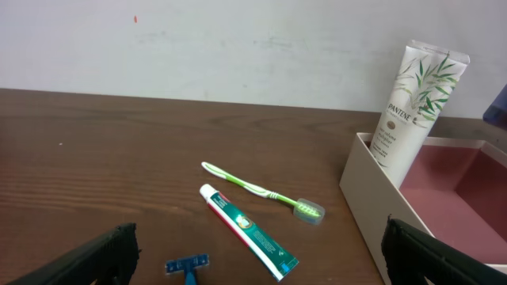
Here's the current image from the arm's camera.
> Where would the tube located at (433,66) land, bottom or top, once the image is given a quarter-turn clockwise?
Bottom
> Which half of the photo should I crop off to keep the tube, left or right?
Left
